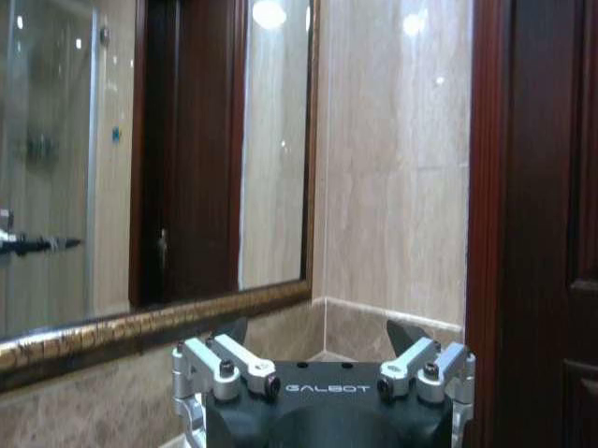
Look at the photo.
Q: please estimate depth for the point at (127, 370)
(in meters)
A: around 0.443 meters
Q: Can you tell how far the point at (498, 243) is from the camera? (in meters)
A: around 0.641 meters
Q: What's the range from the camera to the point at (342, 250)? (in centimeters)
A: around 86.5 centimeters
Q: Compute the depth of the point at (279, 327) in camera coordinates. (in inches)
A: around 28.0 inches
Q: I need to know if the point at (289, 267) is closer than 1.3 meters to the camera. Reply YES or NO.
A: YES
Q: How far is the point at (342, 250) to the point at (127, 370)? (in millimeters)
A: around 574 millimeters
